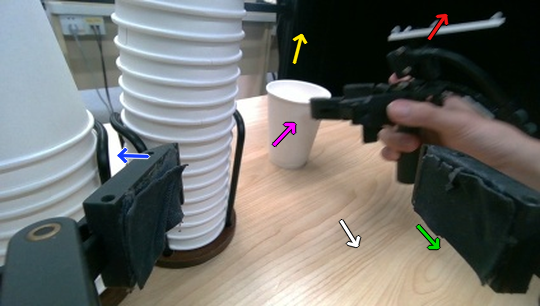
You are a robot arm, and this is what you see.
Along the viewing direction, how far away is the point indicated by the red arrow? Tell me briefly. Approximately 38.2 inches.
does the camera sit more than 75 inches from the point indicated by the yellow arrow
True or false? false
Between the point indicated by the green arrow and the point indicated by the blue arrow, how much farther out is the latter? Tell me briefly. By about 3.3 inches.
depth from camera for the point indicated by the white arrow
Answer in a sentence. It's 11.6 inches away.
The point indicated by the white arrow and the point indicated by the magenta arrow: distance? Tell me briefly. 6.4 inches or so.
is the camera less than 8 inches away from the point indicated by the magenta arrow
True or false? false
